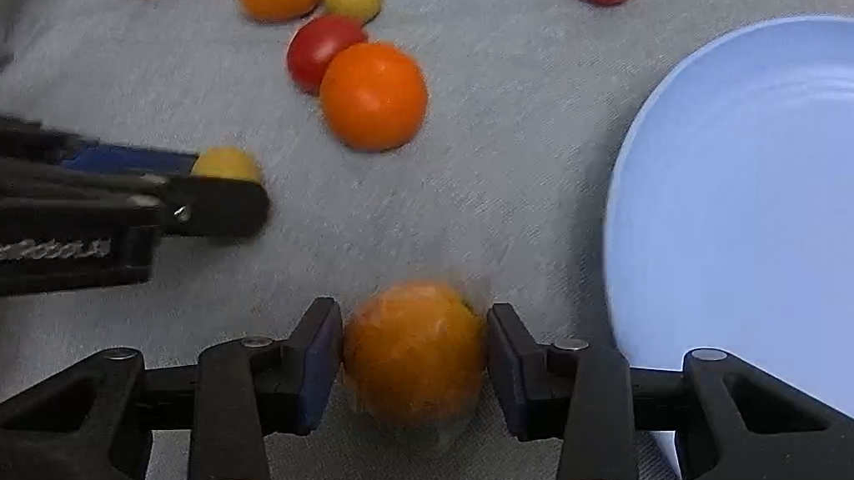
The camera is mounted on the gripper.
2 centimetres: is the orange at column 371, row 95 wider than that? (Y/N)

Y

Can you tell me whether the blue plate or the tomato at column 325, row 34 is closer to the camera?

The blue plate

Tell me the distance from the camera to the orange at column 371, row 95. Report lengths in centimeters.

21.6 centimetres

